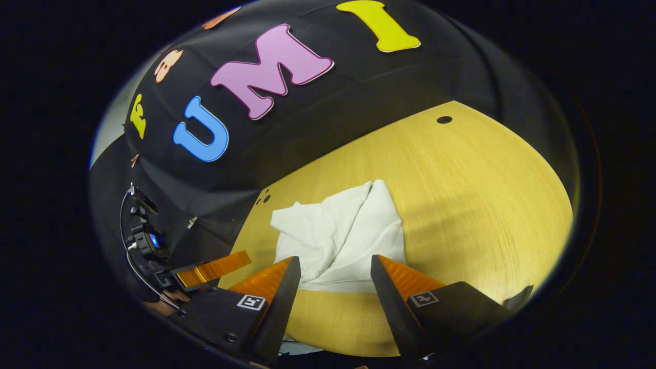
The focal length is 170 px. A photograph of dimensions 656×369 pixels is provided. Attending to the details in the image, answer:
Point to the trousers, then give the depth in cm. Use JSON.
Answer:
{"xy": [343, 236], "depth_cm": 30.6}

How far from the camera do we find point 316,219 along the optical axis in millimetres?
378

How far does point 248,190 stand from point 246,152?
30.8 cm

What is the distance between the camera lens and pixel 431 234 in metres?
0.22

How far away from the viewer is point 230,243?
0.95 meters

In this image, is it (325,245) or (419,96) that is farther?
(419,96)

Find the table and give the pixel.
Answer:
(487,195)

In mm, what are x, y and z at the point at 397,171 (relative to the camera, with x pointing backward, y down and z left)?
(-374, -46, -166)

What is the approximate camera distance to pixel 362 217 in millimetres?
310

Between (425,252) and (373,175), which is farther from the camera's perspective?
(373,175)

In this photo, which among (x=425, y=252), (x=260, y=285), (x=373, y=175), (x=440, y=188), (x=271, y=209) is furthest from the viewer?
(x=271, y=209)

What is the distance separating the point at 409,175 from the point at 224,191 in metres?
0.94

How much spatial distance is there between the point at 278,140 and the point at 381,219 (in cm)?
53.2

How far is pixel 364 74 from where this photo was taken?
38.8 cm

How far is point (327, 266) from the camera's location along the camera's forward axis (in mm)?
278

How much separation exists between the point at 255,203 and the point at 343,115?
2.353ft

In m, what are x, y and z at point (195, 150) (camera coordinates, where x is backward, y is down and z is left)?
(-0.567, -0.206, 0.631)

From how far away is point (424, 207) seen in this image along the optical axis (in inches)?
10.35

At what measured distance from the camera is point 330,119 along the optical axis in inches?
21.45
